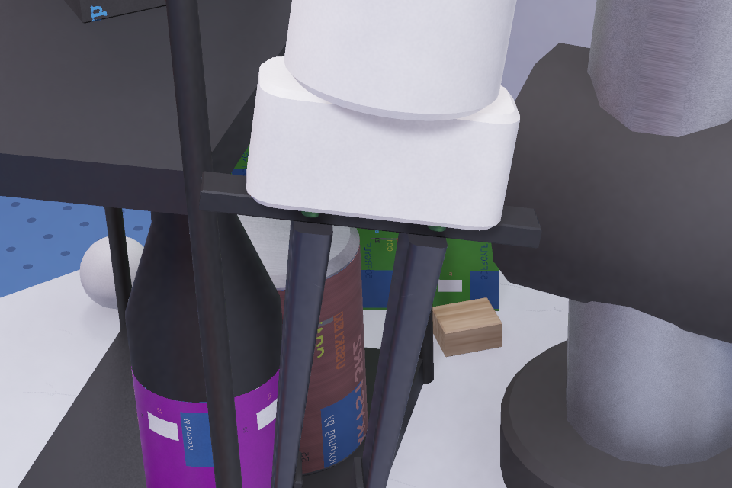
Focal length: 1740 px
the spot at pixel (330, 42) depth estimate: 17.0 inches
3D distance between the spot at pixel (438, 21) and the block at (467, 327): 19.0 inches
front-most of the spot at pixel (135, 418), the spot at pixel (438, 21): the spot at pixel (438, 21)
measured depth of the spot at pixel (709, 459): 30.2 inches
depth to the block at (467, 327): 35.2 inches
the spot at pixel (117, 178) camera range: 20.4 inches
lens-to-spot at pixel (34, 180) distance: 20.7 inches
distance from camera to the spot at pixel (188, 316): 25.2 inches
